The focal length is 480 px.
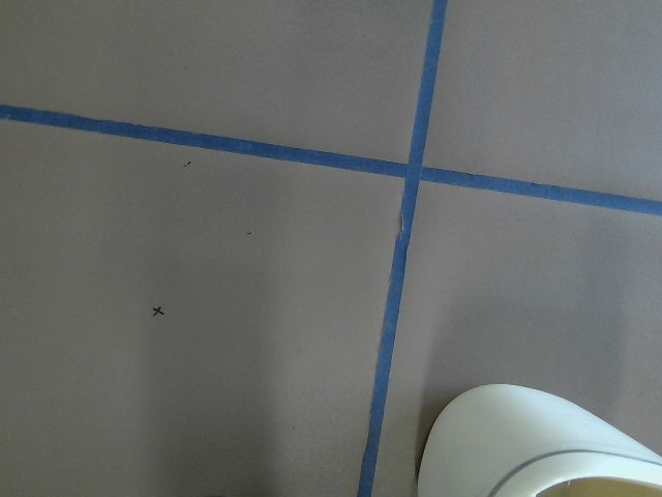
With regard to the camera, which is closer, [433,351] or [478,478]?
[478,478]

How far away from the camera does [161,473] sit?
0.347m

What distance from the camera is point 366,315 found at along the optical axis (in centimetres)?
34.5

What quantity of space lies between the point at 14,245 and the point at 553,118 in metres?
0.394

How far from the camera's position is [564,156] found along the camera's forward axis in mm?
343

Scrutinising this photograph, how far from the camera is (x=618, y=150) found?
0.343m

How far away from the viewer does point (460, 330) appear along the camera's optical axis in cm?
34.6

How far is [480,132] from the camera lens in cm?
34.1

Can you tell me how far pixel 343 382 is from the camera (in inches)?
13.64

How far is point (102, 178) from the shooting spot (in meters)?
0.337

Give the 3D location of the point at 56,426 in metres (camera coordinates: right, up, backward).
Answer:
(-0.199, -0.129, -0.344)

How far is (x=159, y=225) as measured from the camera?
1.113ft

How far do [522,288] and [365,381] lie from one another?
13.2 centimetres

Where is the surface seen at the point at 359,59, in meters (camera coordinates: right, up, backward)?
(0.019, 0.132, -0.337)

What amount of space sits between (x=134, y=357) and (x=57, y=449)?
0.088 metres

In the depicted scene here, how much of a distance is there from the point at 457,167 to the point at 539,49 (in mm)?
102

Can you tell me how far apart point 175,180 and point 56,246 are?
0.317ft

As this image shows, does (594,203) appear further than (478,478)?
Yes

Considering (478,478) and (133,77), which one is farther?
(133,77)

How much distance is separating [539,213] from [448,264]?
7.5 cm

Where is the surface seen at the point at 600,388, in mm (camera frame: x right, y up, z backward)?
(197, -104, -350)
